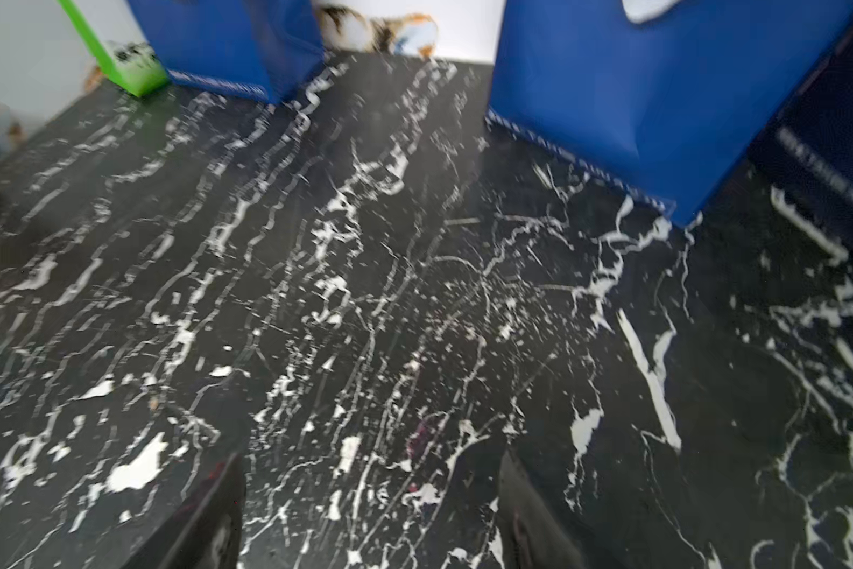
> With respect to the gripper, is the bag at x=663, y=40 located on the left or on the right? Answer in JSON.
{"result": "right"}
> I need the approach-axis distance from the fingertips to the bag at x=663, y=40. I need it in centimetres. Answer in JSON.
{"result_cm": 19.3}
